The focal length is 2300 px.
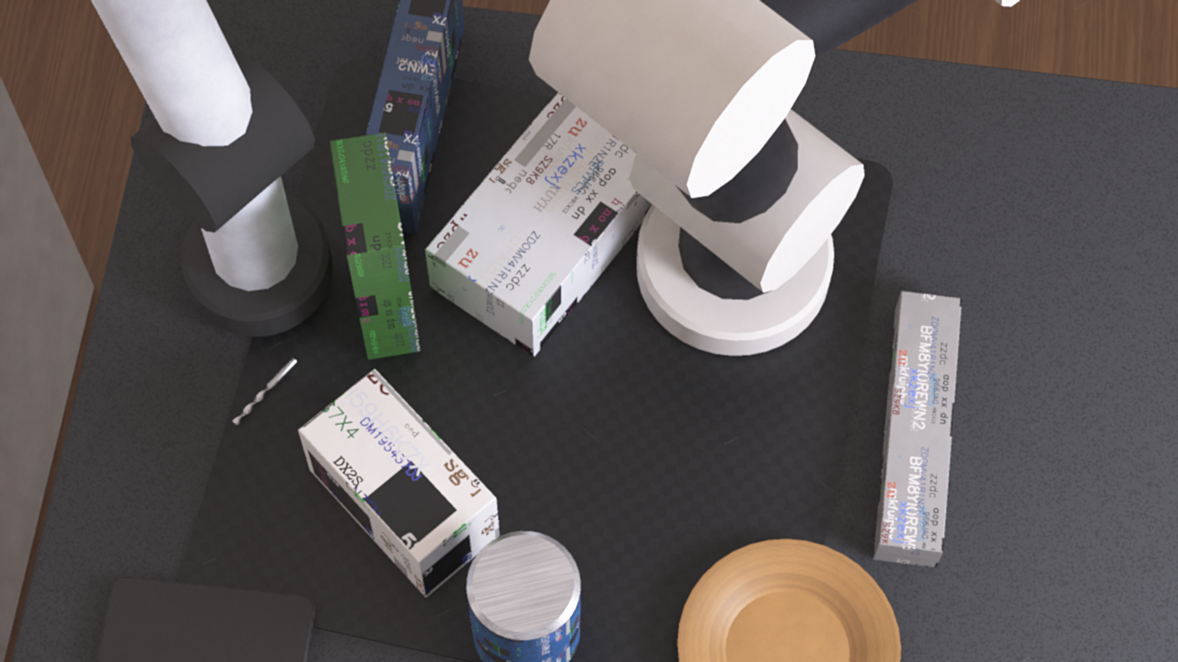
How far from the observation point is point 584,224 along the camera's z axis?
165.0 cm

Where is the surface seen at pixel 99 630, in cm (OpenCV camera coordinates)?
(-33.9, 20.7, 159.4)

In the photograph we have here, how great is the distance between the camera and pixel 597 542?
5.317 ft

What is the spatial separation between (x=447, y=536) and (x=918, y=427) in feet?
1.129

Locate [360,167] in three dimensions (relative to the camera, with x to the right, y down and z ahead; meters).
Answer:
(-0.153, -0.110, 1.544)

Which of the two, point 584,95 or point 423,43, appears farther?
point 423,43

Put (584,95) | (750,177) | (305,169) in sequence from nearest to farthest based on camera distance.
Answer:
1. (584,95)
2. (750,177)
3. (305,169)

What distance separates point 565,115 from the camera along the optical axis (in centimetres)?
168.7

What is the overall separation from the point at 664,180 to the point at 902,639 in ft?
1.180

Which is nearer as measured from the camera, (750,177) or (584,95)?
(584,95)

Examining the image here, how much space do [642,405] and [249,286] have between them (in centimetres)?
29.5

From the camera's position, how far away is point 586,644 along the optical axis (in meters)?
1.590

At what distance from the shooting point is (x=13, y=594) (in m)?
2.267

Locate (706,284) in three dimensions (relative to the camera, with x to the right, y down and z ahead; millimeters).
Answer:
(84, -33, 1653)

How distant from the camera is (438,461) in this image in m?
1.561

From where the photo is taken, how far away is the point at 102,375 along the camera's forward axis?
1.673m

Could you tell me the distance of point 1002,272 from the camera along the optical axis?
67.38 inches

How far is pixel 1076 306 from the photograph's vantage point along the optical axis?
170.0cm

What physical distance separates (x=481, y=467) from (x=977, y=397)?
36.3 cm

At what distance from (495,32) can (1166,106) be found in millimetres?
521

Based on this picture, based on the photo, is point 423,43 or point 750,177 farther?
point 423,43

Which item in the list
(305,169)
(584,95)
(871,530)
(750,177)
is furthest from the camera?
(305,169)

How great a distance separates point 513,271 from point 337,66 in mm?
260
